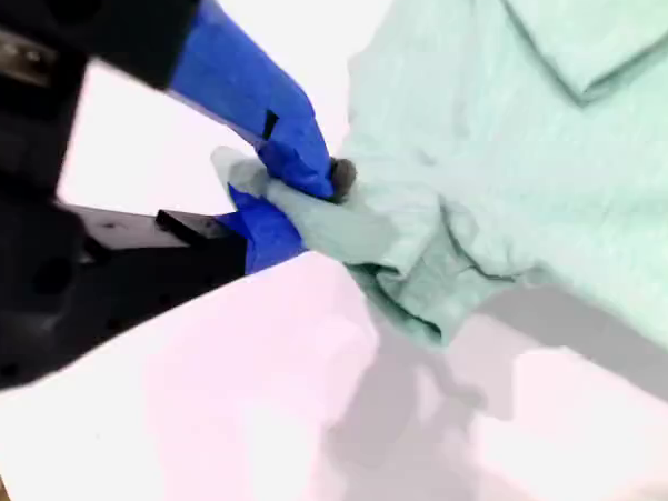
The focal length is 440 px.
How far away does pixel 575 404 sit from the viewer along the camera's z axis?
11.0cm

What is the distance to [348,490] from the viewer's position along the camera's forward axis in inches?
5.88

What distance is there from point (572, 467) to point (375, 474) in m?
0.062

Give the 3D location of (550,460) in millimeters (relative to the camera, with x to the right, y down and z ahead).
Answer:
(56, 55, 111)

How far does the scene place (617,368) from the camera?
0.347 ft

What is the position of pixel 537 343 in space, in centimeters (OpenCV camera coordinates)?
(5.6, 2.6, 11.9)

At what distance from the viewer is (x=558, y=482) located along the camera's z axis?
109mm

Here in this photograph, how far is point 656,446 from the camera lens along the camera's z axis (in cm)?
9.8

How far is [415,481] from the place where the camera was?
0.134 m

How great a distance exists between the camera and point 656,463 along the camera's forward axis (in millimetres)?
97

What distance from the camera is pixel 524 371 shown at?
0.120 meters

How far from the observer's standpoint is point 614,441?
0.103 meters

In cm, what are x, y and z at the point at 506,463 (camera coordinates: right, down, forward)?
(4.7, 5.9, 11.8)
